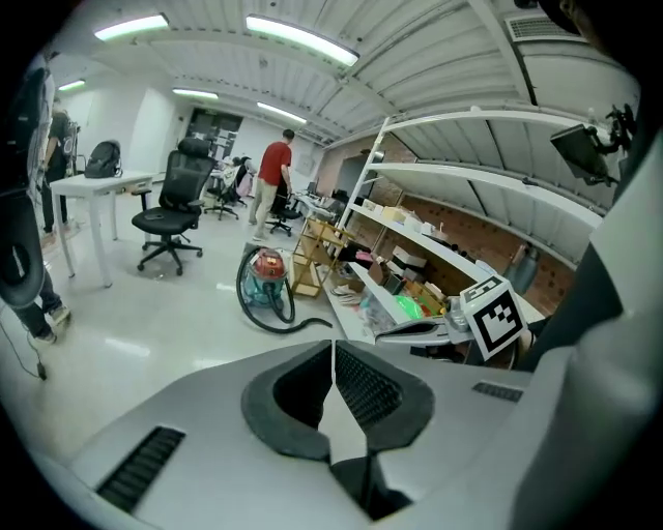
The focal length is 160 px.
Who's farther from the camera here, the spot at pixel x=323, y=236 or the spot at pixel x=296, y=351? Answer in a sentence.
In this photo, of the spot at pixel x=323, y=236 and the spot at pixel x=296, y=351, the more distant one is the spot at pixel x=323, y=236.

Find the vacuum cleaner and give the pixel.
x=267, y=280

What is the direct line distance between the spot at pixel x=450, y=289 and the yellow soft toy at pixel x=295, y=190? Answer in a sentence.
I can't see the yellow soft toy here.

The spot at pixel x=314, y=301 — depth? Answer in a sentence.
The distance from the camera to the spot at pixel x=314, y=301 is 1.61 m.

